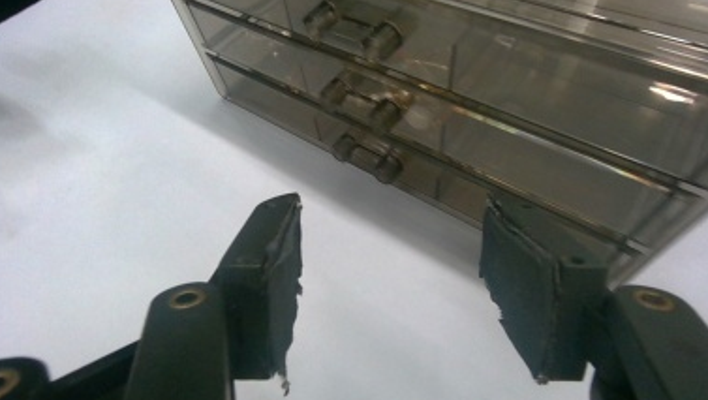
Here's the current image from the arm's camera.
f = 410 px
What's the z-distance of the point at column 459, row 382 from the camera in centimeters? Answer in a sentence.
The estimated depth of the point at column 459, row 382 from the camera is 15.7 cm.

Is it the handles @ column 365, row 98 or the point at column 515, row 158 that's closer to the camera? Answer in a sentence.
Depth-wise, of the handles @ column 365, row 98 and the point at column 515, row 158, the nearer is the point at column 515, row 158.

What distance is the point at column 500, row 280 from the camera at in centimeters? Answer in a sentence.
The point at column 500, row 280 appears at a camera distance of 9.1 cm.

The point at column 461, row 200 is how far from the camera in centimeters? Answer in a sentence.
The point at column 461, row 200 is at a depth of 18.0 cm.

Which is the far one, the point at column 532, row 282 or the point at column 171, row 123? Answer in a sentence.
Between the point at column 532, row 282 and the point at column 171, row 123, the greater distance from the camera belongs to the point at column 171, row 123.

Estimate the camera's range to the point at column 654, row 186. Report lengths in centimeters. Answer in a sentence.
The depth of the point at column 654, row 186 is 11.5 cm.

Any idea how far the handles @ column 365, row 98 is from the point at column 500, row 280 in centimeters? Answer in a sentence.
A string stretched from the handles @ column 365, row 98 to the point at column 500, row 280 would measure 10.0 cm.

